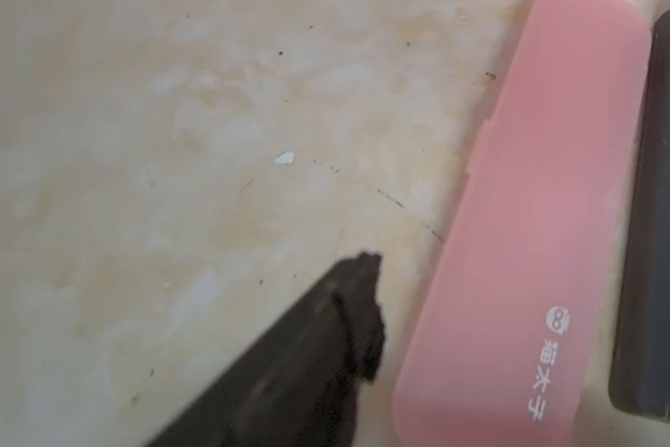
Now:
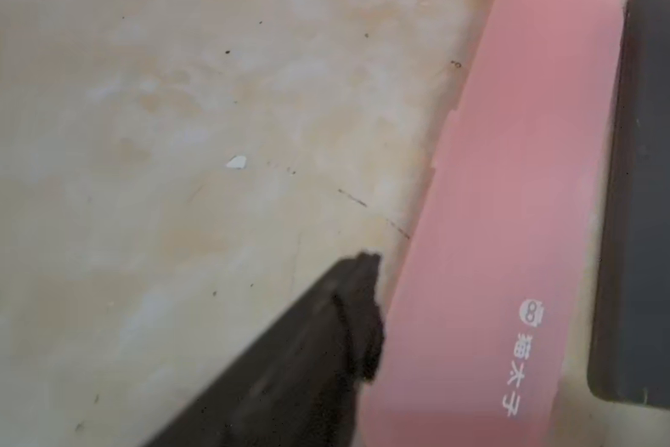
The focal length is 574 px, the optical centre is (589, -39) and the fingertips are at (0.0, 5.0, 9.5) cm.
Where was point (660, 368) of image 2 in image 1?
out of view
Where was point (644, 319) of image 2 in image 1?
[666, 334]
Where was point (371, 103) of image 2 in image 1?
[410, 109]
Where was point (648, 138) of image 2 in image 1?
out of view
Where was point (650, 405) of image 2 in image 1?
[669, 421]
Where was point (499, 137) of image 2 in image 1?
[530, 147]
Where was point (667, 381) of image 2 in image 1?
out of view
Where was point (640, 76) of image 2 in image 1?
[667, 96]
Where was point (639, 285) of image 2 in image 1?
[662, 300]
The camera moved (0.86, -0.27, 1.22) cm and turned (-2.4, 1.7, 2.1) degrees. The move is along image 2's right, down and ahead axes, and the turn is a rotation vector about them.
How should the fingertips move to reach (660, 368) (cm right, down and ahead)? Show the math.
Match in image 1: out of view, so can't triangulate
Depth by eye ≈ 24.3 cm
Right of the camera ≈ 3.0 cm
Down from the camera ≈ 16.1 cm
Offset = (right, down, depth) - fingertips = (3.0, 16.1, 24.3) - (0.0, 5.0, 9.5) = (3.0, 11.1, 14.8) cm
Is that point where the fingertips would close? no
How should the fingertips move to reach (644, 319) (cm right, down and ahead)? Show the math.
Match in image 1: (666, 334)
Lens distortion: small
Corrected for the turn = (666, 334) rotated by (2.4, -1.7, -2.1) degrees = (660, 297)
Parallax in y = 297 - 319 = -22 px
Pixels from centre = 297 - (-39) = 336 px
Depth = (focal length × move down - pixels from centre × move ahead) / parallax = (574 × (-0.27) - 336 × 1.22) / (-22) = (-154.98 - 409.92) / (-22) = -564.9 / (-22) = 25.7 cm
Right of the camera ≈ 2.5 cm
Down from the camera ≈ 15.0 cm
Offset = (right, down, depth) - fingertips = (2.5, 15.0, 25.7) - (0.0, 5.0, 9.5) = (2.5, 10.0, 16.2) cm
Is that point where the fingertips would close? no
